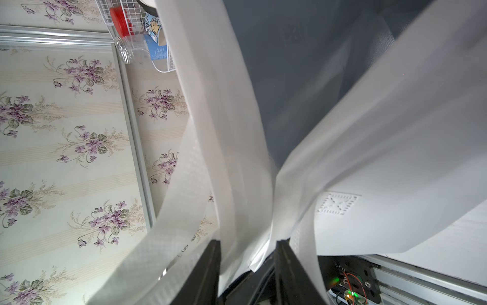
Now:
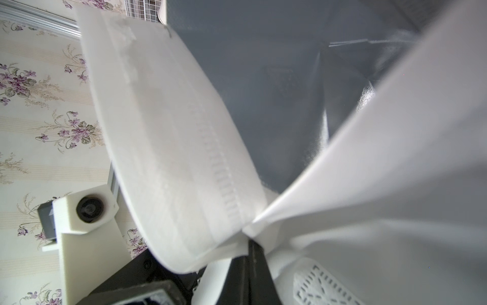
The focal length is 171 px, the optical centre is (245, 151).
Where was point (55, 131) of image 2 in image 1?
[72, 149]
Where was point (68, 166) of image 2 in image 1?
[97, 178]
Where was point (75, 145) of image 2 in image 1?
[95, 157]
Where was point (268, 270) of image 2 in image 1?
moved
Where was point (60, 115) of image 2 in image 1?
[69, 133]
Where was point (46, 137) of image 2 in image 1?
[65, 157]
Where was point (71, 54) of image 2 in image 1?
[53, 66]
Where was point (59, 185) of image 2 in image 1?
[95, 197]
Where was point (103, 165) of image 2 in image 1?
[127, 169]
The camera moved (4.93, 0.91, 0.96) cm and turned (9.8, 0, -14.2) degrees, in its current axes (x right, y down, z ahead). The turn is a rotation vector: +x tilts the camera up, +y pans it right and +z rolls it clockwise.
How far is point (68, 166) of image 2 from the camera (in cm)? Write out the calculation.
Match in image 1: (97, 178)
Lens distortion: small
Corrected for the turn = (97, 178) rotated by (-9.8, 0, 14.2) degrees = (88, 170)
Shift in x = 88 − 68 = 20 px
Pixels from centre = 88 − 245 = -157 px
Depth = (focal length × move right − pixels from centre × move ahead) ÷ shift = (171 × 4.93 − (-157) × 0.96) ÷ 20 = (843.03 − (-150.72)) ÷ 20 = 993.75 ÷ 20 = 49.7 cm
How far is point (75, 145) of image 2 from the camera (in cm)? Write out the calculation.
Match in image 1: (95, 157)
Lens distortion: small
Corrected for the turn = (95, 157) rotated by (-9.8, 0, 14.2) degrees = (94, 149)
Shift in x = 94 − 75 = 19 px
Pixels from centre = 94 − 245 = -151 px
Depth = (focal length × move right − pixels from centre × move ahead) ÷ shift = (171 × 4.93 − (-151) × 0.96) ÷ 19 = (843.03 − (-144.96)) ÷ 19 = 987.99 ÷ 19 = 52.0 cm
